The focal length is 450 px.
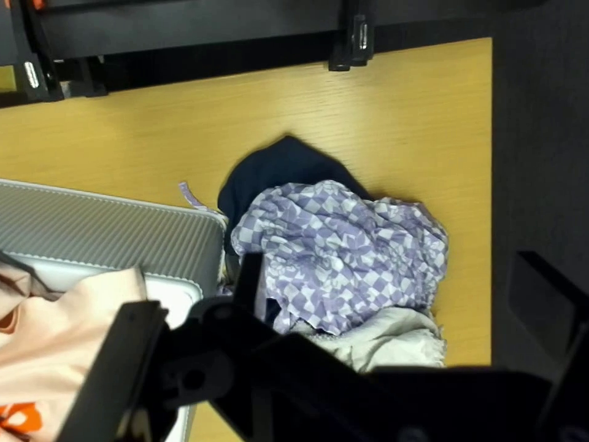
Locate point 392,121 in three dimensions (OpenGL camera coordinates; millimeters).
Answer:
(110, 112, -500)

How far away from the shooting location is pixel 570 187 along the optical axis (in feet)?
4.193

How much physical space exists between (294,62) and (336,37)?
9.1 centimetres

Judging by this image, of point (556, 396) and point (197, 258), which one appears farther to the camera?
point (197, 258)

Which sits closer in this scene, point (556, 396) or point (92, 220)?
point (556, 396)

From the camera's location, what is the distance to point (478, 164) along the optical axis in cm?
51.8

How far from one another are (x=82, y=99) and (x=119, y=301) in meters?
0.236

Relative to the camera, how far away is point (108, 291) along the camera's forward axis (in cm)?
37.5

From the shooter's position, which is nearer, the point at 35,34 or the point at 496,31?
the point at 35,34

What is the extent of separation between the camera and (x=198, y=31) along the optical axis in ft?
1.255

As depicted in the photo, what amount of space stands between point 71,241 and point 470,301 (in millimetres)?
466

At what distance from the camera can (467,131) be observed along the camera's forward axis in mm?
506

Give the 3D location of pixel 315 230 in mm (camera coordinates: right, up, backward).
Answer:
(22, -10, -467)

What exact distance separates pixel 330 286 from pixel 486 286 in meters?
0.242

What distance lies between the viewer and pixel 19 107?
486mm

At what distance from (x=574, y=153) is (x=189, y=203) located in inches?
46.24

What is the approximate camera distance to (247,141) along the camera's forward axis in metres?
0.503

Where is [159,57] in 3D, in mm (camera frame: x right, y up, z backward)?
(-143, 174, -485)

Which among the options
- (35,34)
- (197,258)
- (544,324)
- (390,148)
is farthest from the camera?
(390,148)

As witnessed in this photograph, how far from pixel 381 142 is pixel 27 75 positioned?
13.40 inches

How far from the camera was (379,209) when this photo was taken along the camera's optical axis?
1.611ft

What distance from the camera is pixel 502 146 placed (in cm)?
123.4

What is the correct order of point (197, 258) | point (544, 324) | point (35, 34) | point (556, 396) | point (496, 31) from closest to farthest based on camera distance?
point (556, 396)
point (544, 324)
point (35, 34)
point (197, 258)
point (496, 31)
